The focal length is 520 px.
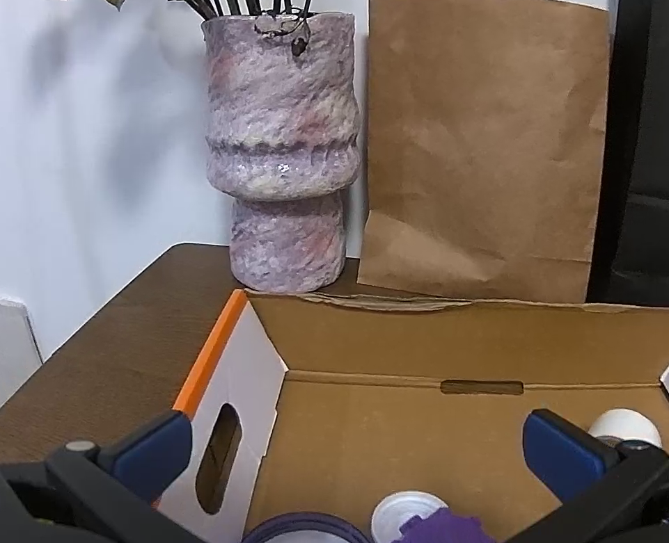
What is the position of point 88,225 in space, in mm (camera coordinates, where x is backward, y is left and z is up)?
(-636, 327, 62)

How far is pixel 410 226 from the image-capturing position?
18.18 inches

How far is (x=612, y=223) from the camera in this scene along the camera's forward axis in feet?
1.242

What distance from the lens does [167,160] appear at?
56.3 centimetres

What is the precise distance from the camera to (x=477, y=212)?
423 millimetres

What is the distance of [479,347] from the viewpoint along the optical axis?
33.3 centimetres

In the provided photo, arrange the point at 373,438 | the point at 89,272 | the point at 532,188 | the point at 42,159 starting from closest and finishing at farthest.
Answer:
the point at 373,438
the point at 532,188
the point at 42,159
the point at 89,272

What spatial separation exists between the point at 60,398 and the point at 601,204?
1.519 feet

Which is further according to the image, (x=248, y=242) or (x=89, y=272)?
(x=89, y=272)

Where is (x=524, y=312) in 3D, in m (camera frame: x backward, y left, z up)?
(-0.317, -0.122, -0.026)

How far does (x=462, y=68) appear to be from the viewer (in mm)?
393

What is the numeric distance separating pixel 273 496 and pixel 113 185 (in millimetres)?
470

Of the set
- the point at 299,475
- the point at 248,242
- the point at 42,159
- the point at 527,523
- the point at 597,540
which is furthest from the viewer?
the point at 42,159

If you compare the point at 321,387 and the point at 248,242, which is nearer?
the point at 321,387

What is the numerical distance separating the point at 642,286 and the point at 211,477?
34.9 centimetres

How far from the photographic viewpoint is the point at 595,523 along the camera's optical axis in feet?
0.213

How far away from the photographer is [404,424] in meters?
0.317

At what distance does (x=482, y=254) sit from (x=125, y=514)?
400 millimetres

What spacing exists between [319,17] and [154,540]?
0.367 metres

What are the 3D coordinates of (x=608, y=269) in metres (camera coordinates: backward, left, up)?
(-0.382, -0.223, 0.003)

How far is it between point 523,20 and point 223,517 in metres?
0.401

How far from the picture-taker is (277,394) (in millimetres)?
330
